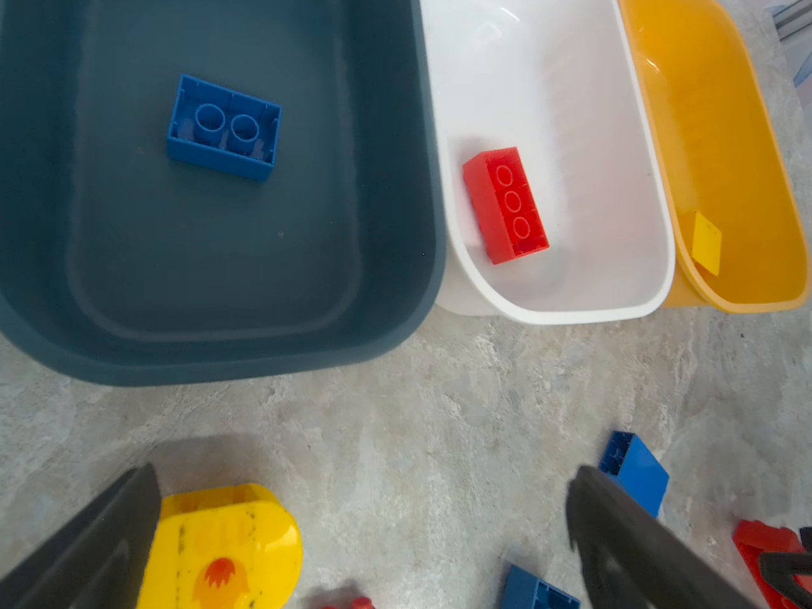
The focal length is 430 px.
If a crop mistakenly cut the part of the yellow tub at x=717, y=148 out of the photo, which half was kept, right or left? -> left
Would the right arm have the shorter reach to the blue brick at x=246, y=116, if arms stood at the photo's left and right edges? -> no
